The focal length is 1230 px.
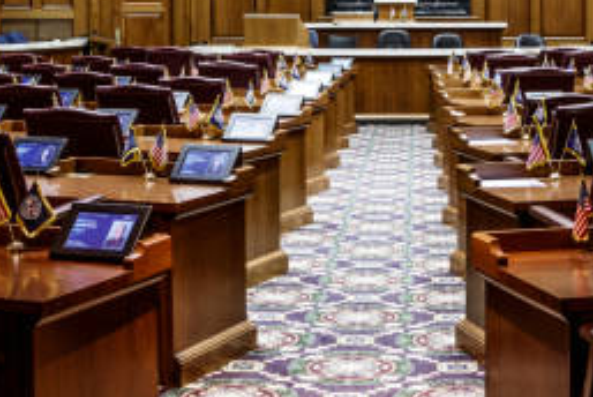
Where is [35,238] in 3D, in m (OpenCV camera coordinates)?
(-0.82, 0.12, 4.00)

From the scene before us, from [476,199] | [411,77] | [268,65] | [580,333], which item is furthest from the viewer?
[411,77]

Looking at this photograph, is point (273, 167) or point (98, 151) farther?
point (273, 167)

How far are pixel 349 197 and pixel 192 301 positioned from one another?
532 cm

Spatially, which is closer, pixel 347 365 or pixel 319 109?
pixel 347 365

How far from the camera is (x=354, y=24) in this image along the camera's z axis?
19.6 m

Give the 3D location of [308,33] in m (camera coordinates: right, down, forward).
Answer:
(0.18, -2.64, 19.61)

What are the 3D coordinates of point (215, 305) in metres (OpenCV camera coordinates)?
(-0.36, 0.49, 5.70)

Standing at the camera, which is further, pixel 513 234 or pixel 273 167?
pixel 273 167

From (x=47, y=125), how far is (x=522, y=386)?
308 centimetres

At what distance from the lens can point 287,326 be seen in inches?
250

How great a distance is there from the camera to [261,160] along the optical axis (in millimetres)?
6863

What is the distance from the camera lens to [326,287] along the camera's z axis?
7.25 meters

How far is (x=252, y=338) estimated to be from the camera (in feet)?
19.5

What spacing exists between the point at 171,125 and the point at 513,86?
2.46 m

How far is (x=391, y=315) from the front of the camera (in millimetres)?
6545

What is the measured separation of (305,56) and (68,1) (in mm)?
7313

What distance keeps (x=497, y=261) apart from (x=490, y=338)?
0.47 metres

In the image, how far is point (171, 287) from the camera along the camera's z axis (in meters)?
5.29

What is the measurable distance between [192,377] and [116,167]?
103 cm

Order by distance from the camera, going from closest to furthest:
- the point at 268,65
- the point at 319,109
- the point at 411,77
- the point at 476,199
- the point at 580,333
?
the point at 580,333 < the point at 476,199 < the point at 319,109 < the point at 268,65 < the point at 411,77

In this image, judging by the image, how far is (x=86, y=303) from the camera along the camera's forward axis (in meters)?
3.65

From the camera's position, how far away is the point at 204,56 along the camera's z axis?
50.8 feet
